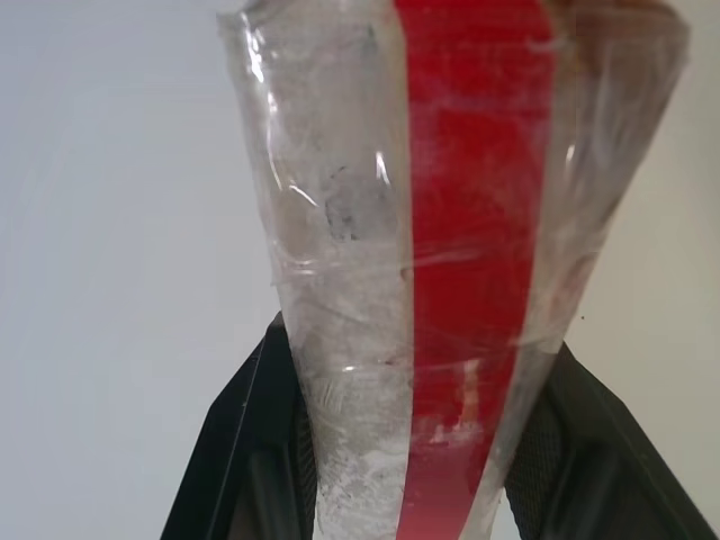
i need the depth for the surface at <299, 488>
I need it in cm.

6.9 centimeters

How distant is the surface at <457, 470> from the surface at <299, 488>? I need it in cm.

2.5 centimeters

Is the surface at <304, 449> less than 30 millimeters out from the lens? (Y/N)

N

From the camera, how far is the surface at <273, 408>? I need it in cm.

6.4 centimeters

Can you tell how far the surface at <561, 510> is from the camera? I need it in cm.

6.4 centimeters

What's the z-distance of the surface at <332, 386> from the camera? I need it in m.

0.066 meters

